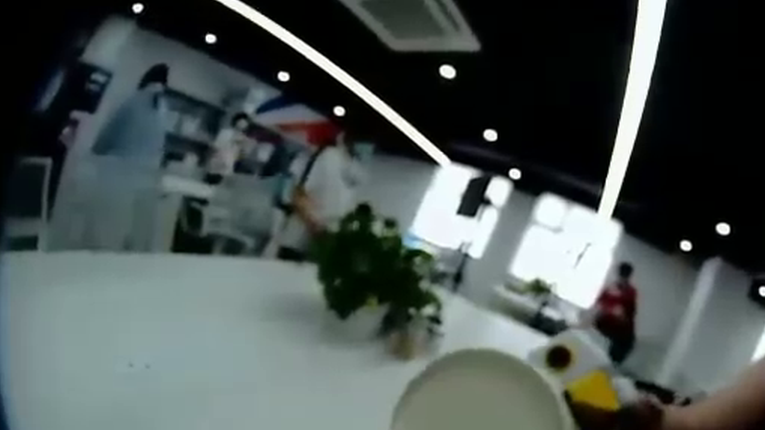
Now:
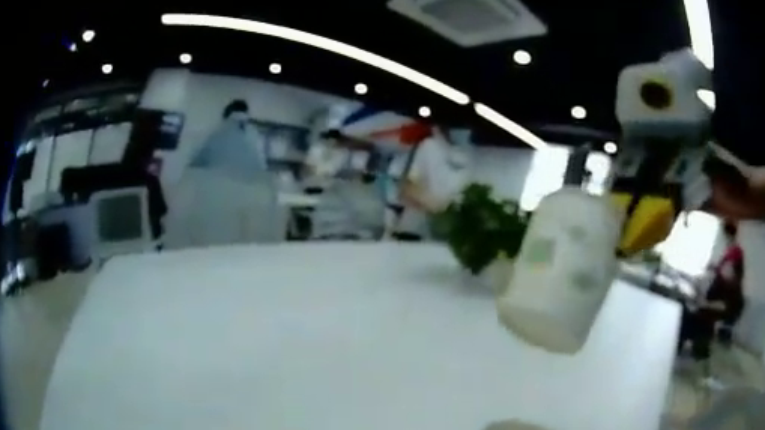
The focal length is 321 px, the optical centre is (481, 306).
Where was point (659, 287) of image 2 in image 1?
[544, 322]
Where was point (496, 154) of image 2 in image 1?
[399, 164]
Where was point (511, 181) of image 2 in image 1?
[408, 197]
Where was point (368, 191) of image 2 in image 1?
[264, 189]
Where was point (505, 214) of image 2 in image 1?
[383, 253]
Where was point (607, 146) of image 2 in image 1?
[512, 172]
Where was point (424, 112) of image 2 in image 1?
[339, 111]
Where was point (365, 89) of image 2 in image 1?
[288, 77]
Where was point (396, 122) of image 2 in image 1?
[308, 117]
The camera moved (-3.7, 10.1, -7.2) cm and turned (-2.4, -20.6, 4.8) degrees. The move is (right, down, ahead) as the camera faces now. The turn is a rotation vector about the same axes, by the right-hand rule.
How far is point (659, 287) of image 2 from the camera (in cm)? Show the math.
Match in image 1: (544, 322)
Lens distortion: too large to triangulate
Depth by eye ≈ 280.2 cm
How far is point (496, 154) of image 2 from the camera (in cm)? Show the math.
Match in image 1: (399, 164)
Lens distortion: too large to triangulate
Depth by eye ≈ 577.3 cm
